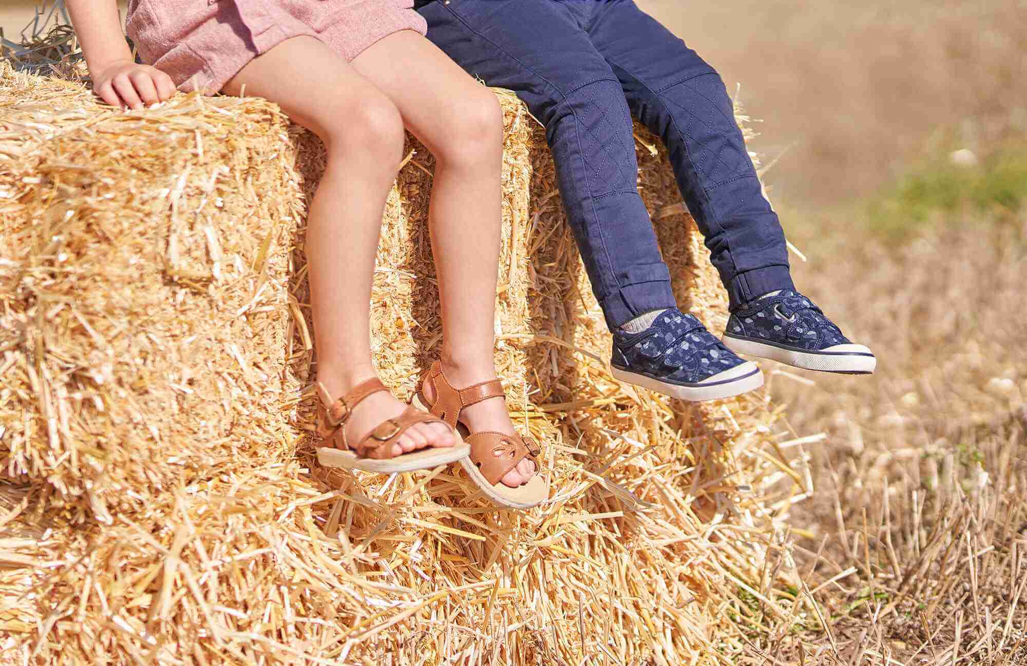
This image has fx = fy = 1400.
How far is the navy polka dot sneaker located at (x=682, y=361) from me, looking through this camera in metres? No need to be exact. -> I'd say 1.5 m.
